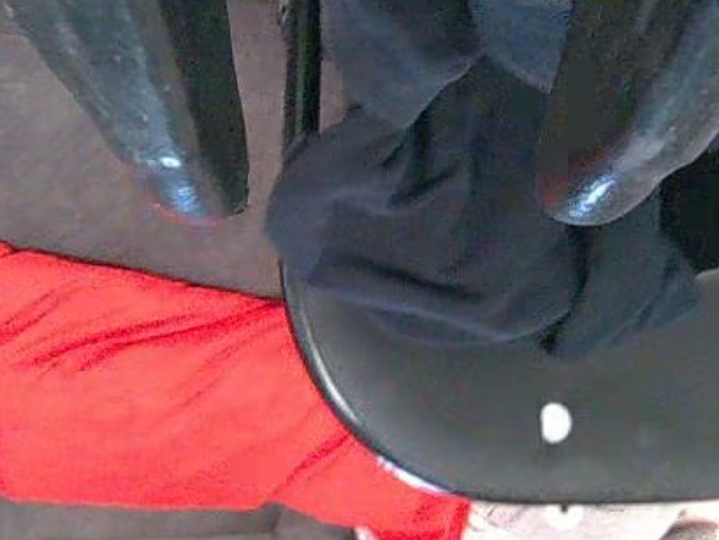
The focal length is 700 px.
Question: I need to know: is the surface at [479, 134] nearer the camera than the surface at [180, 428] is? True or false?
Answer: True.

Question: I need to know: is the surface at [206, 164] nearer the camera than the surface at [605, 241] is? True or false?
Answer: True.

Question: I need to know: is the surface at [373, 298] nearer the camera than the surface at [196, 342] is? True or false?
Answer: True.

Question: Is the surface at [424, 252] nearer than 500 millimetres to the camera or not? True or false?
Answer: True.

Question: Estimate the real-world distance between the surface at [206, 164] and the surface at [424, 252]. Use a full sentence.
Answer: Going straight from the surface at [206, 164] to the surface at [424, 252] covers 215 millimetres.

Question: The surface at [605, 241] is how far from the surface at [180, 428]? Use a full sentence.
Answer: As the crow flies, the surface at [180, 428] to the surface at [605, 241] is 490 millimetres.

Question: How far is the surface at [479, 134] located from the surface at [373, 298]? Use a full sentence.
Answer: The distance of the surface at [479, 134] from the surface at [373, 298] is about 80 millimetres.

